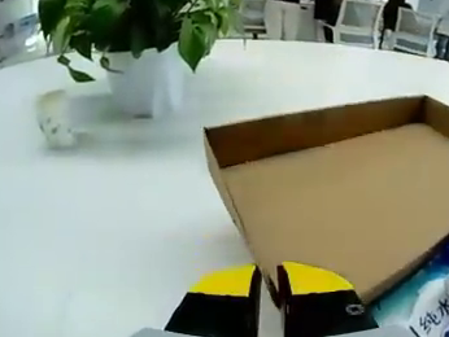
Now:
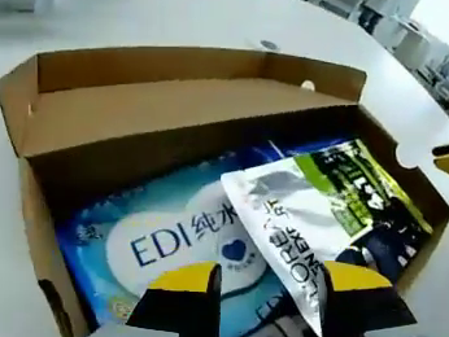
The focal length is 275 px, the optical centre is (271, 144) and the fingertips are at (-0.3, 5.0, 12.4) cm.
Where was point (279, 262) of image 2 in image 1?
out of view
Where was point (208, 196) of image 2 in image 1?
[427, 297]
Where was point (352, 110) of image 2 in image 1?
out of view
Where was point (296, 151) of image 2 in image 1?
out of view
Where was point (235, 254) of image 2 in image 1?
out of view
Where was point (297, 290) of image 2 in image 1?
out of view
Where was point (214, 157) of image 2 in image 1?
[425, 264]
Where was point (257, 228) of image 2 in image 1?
out of view
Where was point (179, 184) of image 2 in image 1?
[404, 293]
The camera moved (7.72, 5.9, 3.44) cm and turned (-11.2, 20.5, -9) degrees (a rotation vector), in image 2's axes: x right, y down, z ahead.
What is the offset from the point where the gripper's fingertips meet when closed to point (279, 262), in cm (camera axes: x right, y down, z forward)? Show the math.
Match in image 1: out of view, so can't triangulate
Estimated depth ≈ 14.1 cm
Right of the camera ≈ 0.4 cm
Down from the camera ≈ 6.5 cm
Offset = (right, down, depth) − fingertips = (0.4, 6.5, 14.1) − (-0.3, 5.0, 12.4) = (0.7, 1.5, 1.7) cm
Between the fingers? no
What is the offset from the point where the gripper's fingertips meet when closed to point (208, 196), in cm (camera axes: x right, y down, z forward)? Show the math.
Match in image 1: (427, 297)
Lens distortion: too large to triangulate
Estimated depth ≈ 17.4 cm
Right of the camera ≈ -4.2 cm
Down from the camera ≈ 3.4 cm
Offset = (right, down, depth) − fingertips = (-4.2, 3.4, 17.4) − (-0.3, 5.0, 12.4) = (-3.9, -1.6, 5.0) cm
Between the fingers? no
